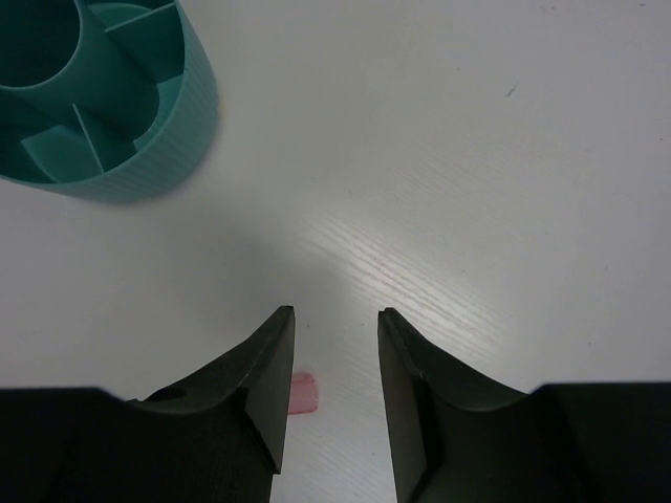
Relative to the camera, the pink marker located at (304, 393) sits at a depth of 308 mm.
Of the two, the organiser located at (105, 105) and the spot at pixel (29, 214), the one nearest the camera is the organiser located at (105, 105).
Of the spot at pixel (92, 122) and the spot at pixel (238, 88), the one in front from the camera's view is the spot at pixel (92, 122).
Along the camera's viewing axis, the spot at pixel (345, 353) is 317 mm out.
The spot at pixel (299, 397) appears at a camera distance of 308 mm.
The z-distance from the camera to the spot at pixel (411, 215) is 321 mm.
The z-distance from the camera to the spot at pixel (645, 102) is 330 mm.
